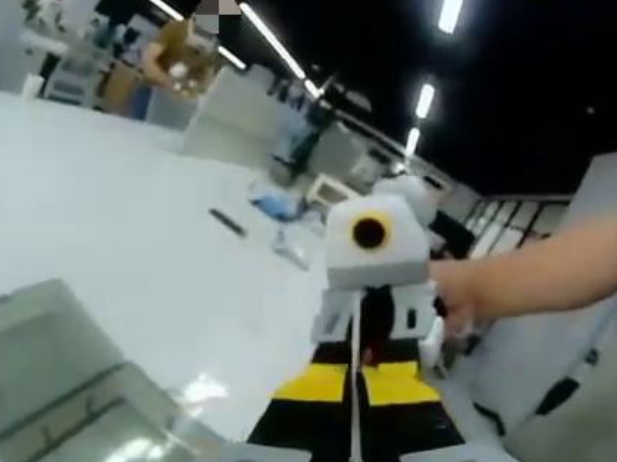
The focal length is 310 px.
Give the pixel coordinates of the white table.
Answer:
(44, 187)

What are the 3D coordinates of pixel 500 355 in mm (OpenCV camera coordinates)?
(1486, 999, 1982)

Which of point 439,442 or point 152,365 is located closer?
point 439,442

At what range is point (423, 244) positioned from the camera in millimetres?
202

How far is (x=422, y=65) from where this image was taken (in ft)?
11.112

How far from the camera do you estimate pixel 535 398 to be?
54.57 inches

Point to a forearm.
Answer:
[558, 261]

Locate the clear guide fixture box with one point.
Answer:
[87,430]

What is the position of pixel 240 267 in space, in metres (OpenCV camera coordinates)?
(-0.136, 0.071, 0.604)

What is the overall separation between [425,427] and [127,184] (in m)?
0.734

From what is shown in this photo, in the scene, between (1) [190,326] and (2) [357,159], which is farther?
(2) [357,159]

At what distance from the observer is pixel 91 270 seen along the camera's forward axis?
1.113 feet

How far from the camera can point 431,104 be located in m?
4.093

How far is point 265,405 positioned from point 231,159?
131.6cm

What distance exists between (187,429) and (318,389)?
0.199m

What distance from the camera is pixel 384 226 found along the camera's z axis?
203mm

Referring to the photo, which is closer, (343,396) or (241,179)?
(343,396)

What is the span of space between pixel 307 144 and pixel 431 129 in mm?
3511

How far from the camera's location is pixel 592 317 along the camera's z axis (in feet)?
4.188

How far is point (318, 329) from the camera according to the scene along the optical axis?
191mm
